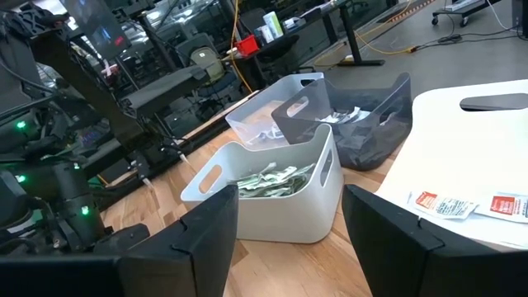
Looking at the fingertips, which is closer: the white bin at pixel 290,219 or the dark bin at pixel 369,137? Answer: The white bin
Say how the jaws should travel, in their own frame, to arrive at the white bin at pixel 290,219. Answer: 1.3 cm to the right, 11.7 cm down, 15.0 cm forward
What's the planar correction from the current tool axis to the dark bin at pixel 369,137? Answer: 12.6 cm to the right, 5.8 cm down
